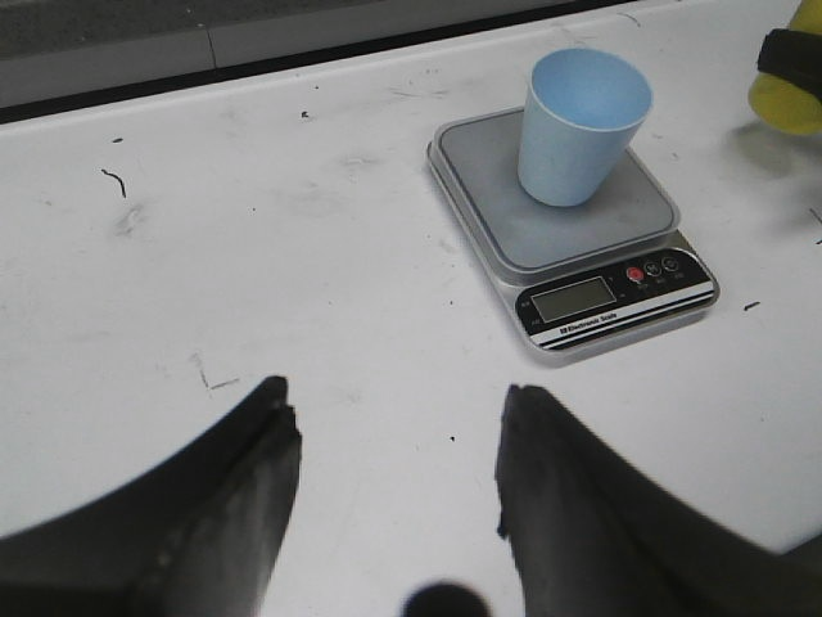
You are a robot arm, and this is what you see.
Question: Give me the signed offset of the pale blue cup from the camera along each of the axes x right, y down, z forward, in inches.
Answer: 4.7, -4.7, 16.6

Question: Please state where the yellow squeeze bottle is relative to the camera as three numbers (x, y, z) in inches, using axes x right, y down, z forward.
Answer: 11.2, -5.0, 18.7

